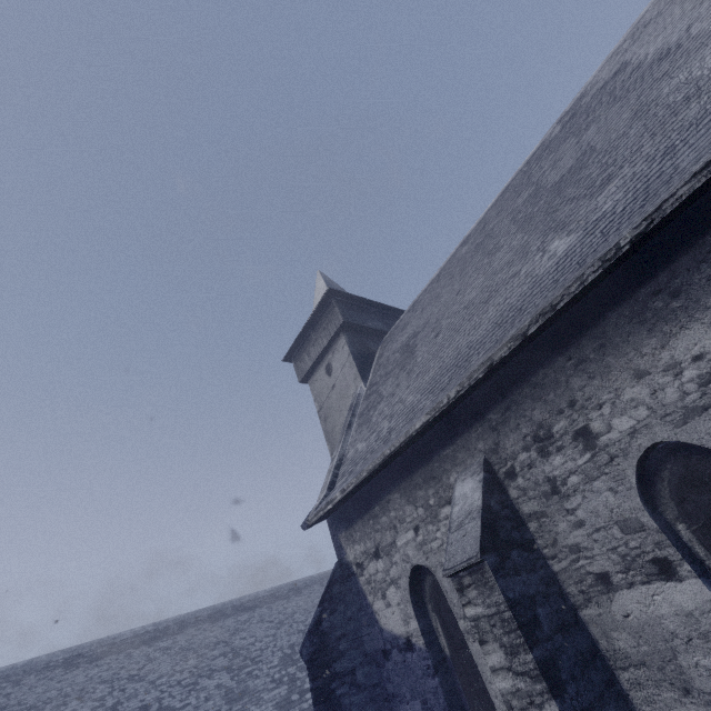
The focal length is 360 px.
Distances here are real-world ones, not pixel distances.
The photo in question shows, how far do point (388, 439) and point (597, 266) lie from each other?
487 cm

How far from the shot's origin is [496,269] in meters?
7.59

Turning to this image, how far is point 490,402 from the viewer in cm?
565

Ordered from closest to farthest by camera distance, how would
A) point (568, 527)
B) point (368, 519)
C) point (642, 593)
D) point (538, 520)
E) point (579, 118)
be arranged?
point (642, 593)
point (568, 527)
point (538, 520)
point (368, 519)
point (579, 118)

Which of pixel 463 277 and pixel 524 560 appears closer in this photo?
pixel 524 560

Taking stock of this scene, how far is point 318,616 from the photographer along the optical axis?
7.39 meters

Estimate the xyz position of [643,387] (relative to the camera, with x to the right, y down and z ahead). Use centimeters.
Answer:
(334, 37, 412)

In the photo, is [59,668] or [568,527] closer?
[568,527]

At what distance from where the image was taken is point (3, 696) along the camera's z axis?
15227 mm

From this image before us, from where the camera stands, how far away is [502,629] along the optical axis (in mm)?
3910

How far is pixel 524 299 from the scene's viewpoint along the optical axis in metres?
5.70

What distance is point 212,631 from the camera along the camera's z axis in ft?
66.3

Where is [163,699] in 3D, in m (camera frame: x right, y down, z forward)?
(-8.51, 15.26, 15.78)

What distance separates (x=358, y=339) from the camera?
14078 mm

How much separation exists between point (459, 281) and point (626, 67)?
534 cm

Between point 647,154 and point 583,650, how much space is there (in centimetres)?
635

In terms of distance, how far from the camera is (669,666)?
368 centimetres

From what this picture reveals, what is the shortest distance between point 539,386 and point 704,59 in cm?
511

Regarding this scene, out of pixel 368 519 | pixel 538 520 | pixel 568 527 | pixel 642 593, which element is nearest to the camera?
pixel 642 593

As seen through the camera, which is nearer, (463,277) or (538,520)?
(538,520)

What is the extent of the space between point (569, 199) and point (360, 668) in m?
9.57

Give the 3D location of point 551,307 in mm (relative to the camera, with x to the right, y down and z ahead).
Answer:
(2499, -616, 4531)

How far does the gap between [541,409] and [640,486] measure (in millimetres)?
1348
